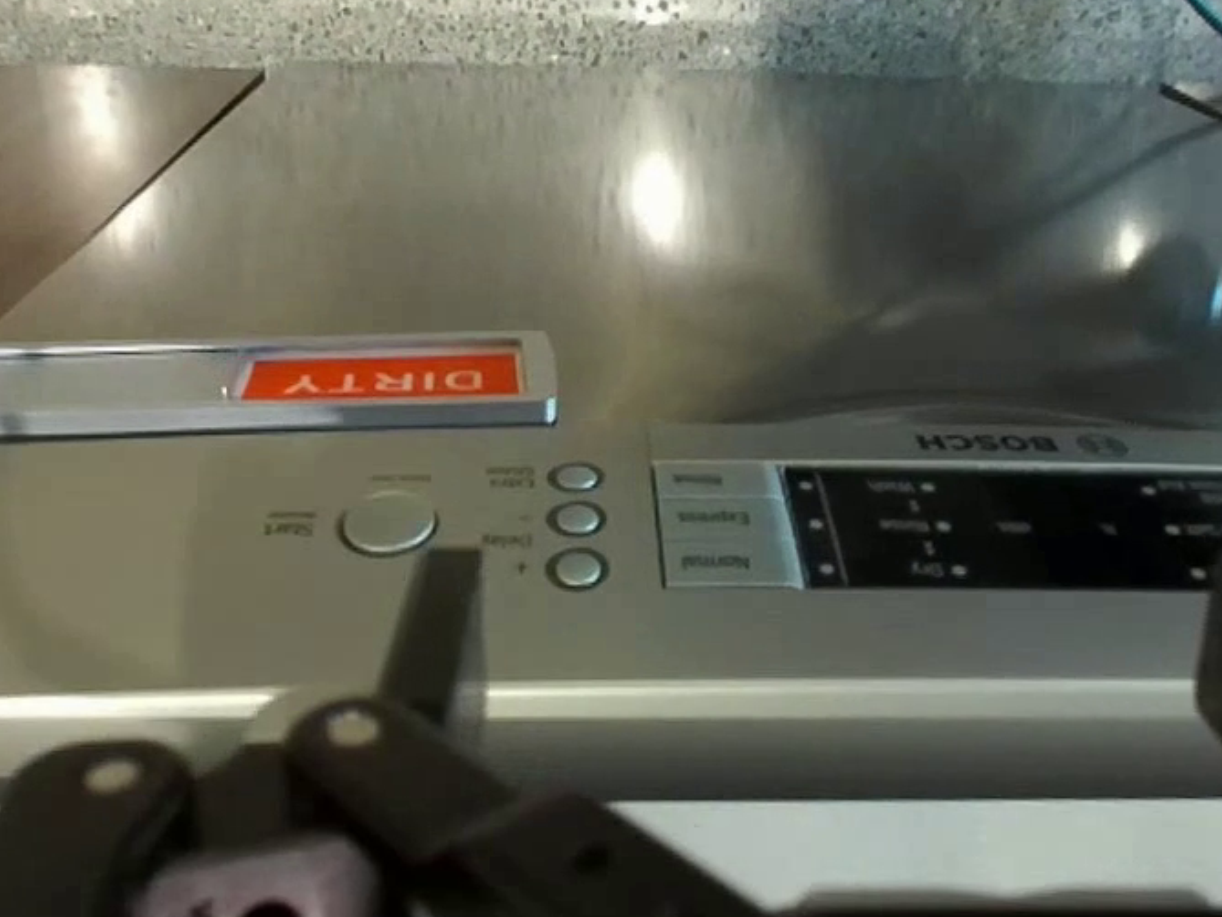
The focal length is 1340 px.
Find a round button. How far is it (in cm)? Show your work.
Position in the image: (386, 523)
Edge pixels: (340, 528), (434, 518)
Span in the image = sqrt((434 - 340)**2 + (528 - 518)**2) = 95 px
Real span ~ 2.1 cm
Depth = focal length * real span / span in the image = 1340 * 2.1 / 95 = 29.6 cm
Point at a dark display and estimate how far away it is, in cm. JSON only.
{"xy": [970, 528], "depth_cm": 29.6}
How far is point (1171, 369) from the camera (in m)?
0.411
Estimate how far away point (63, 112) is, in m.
0.756
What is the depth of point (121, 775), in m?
0.106
